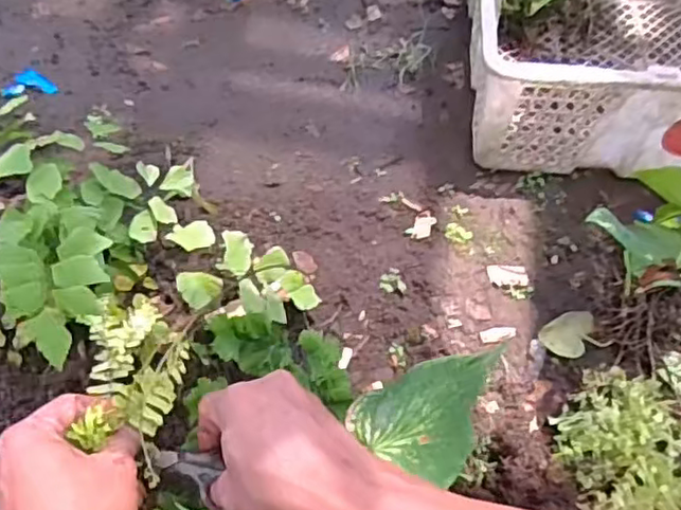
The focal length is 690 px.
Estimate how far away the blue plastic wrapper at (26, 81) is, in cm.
80.9
